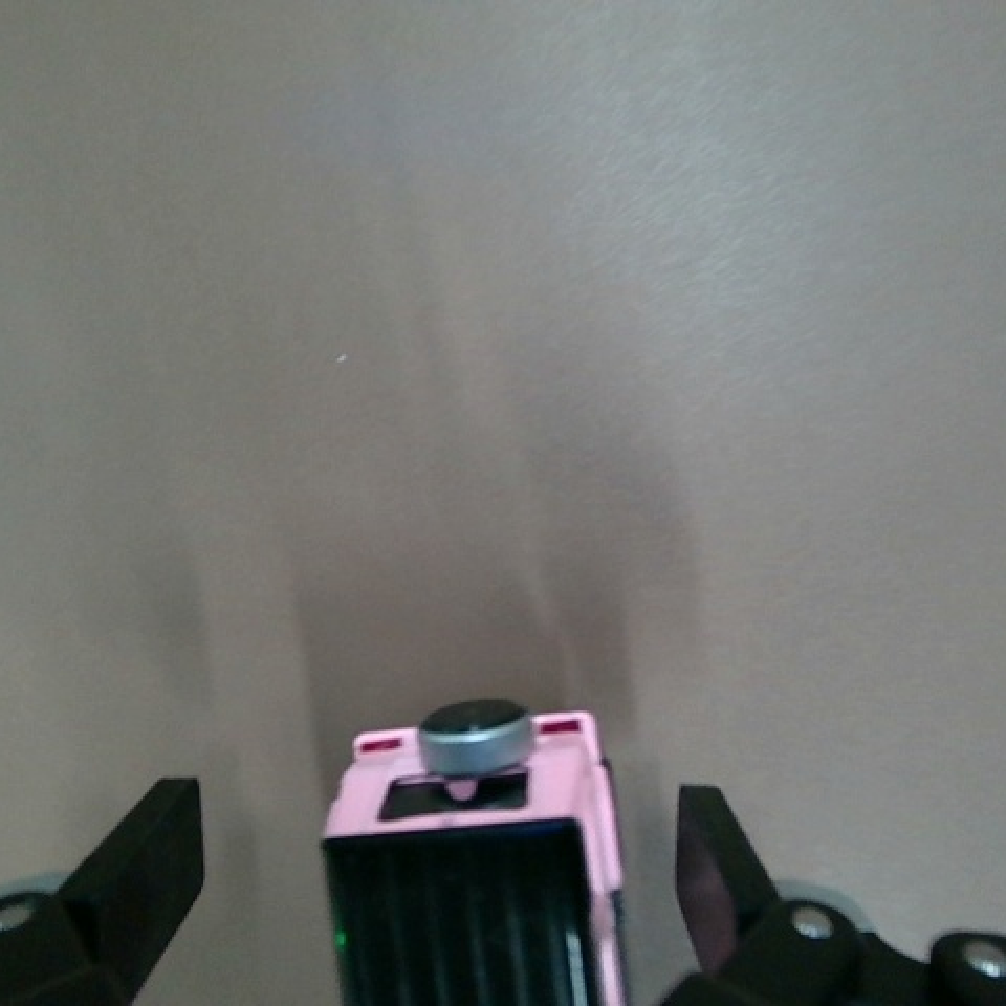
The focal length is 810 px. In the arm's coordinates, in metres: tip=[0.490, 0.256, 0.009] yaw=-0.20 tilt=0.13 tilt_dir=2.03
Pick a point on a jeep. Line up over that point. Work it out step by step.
Jeep: pixel (476, 883)
Going straight down, the gripper lands at: (446, 801)
Offset right in the image ≈ 0.010 m
Offset up in the image ≈ 0.002 m
Image right, in the arm's axes = (cos(yaw), sin(yaw)) = (cos(-0.20), sin(-0.20)) = (0.980, -0.199)
Image up, in the arm's axes = (-sin(yaw), cos(yaw)) = (0.199, 0.980)
Move = offset right * image right + offset up * image up = 0.010 * (0.980, -0.199) + 0.002 * (0.199, 0.980) = (0.010, 0.000) m
Target = tip + move = (0.490, 0.256) + (0.010, 0.000) = (0.500, 0.256) m
Length of the move = sqrt(0.010^2 + 0.000^2) = 0.010 m
Lined up to begin with (within 0.02 m)? 0.010 < 0.02, so yes
